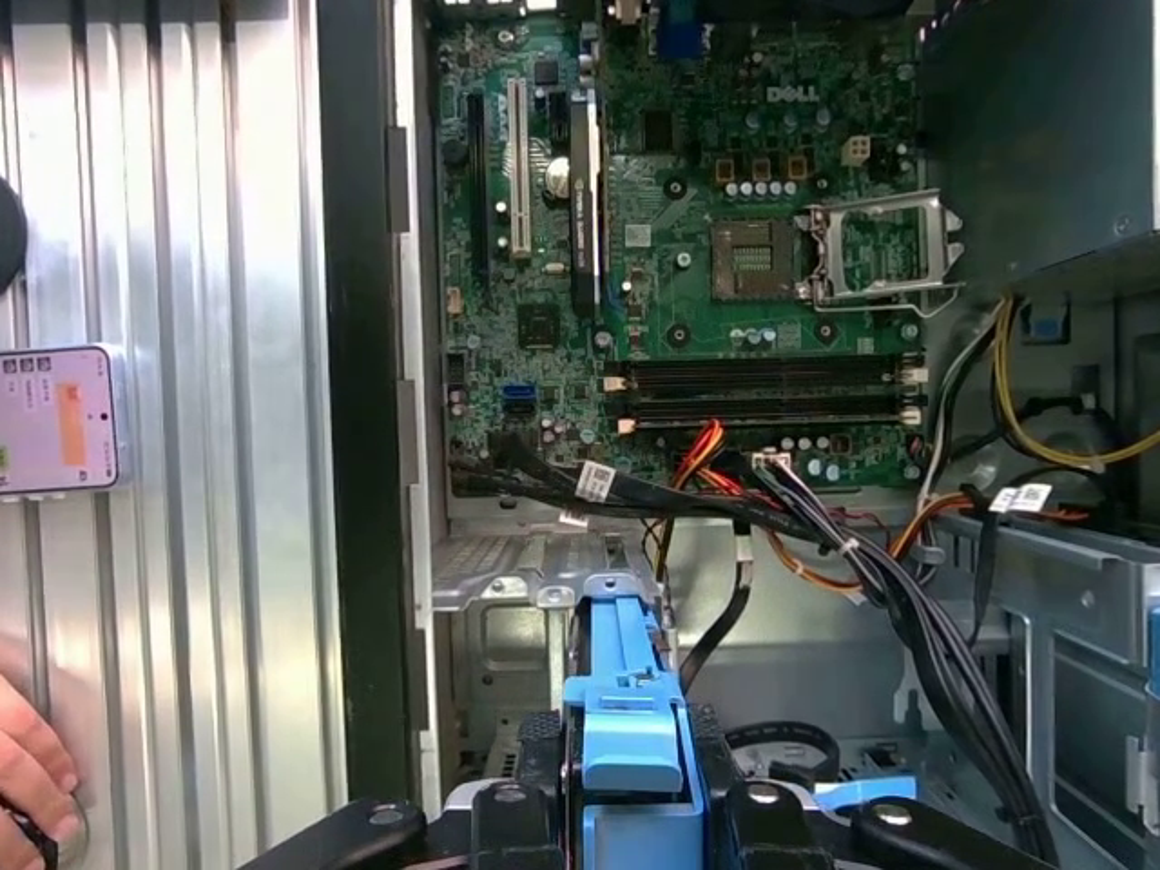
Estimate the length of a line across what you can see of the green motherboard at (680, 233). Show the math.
Real span ≈ 19.8 cm
Edges: (680, 60), (680, 450)
Span in the image = 450 − 60 = 390 px
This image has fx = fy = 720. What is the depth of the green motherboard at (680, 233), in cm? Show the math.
Distance = focal length × real span / span in the image = 720 × 19.8 / 390 = 36.6 cm
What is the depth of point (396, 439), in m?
0.212
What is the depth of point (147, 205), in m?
0.382
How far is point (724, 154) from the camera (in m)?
0.364
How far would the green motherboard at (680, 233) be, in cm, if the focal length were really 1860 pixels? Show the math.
Distance = focal length × real span / span in the image = 1860 × 19.8 / 390 = 94.4 cm
